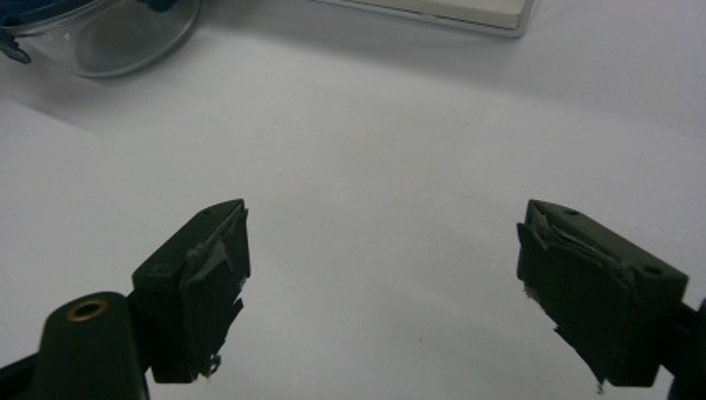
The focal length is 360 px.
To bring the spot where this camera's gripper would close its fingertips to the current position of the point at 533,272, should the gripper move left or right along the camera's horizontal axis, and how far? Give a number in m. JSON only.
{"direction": "right", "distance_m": 0.035}

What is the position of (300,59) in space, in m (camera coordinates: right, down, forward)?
(-0.035, -0.096, 0.247)

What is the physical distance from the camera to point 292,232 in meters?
0.189

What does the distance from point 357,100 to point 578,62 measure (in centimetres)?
12.8

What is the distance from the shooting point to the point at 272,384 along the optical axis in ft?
0.514

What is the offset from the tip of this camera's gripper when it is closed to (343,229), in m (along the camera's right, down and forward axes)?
(-0.013, 0.008, 0.072)

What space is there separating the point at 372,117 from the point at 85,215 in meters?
0.182

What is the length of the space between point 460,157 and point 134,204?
19.0cm

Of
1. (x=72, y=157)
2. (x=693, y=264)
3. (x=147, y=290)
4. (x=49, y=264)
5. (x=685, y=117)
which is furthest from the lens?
(x=72, y=157)

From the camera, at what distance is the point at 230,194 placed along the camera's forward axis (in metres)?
0.206

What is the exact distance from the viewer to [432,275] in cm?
16.6

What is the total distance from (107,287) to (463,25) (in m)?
0.258

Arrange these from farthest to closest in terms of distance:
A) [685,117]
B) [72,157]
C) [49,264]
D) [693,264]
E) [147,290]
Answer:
1. [72,157]
2. [49,264]
3. [685,117]
4. [693,264]
5. [147,290]

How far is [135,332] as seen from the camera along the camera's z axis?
0.061 m

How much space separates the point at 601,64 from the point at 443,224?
0.131 meters

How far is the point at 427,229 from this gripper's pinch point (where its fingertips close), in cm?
7.0

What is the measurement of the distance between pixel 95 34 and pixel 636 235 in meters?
0.335

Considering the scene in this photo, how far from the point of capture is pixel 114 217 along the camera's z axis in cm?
21.3

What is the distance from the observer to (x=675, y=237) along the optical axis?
0.154m

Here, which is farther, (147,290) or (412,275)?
(412,275)

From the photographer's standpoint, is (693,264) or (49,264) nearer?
(693,264)

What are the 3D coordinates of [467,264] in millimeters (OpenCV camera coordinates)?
(52, 30, 165)

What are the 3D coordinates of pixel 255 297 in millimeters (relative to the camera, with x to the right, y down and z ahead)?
(-47, 48, 176)

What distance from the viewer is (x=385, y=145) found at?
0.203m

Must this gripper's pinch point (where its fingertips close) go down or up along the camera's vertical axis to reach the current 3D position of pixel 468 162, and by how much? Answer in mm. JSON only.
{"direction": "up", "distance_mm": 26}

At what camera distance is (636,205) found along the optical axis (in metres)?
0.163

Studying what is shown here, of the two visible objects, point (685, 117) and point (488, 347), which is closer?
point (488, 347)
